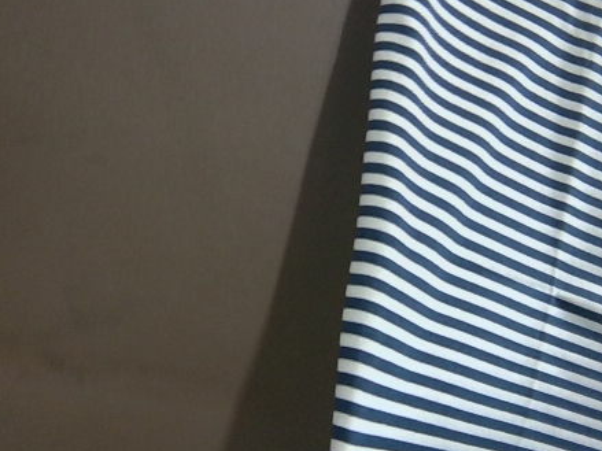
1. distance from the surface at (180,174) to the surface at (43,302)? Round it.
6 centimetres.
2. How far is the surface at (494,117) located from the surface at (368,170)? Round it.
6 centimetres.
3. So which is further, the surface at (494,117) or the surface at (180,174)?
The surface at (494,117).
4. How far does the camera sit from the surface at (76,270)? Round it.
19 centimetres.
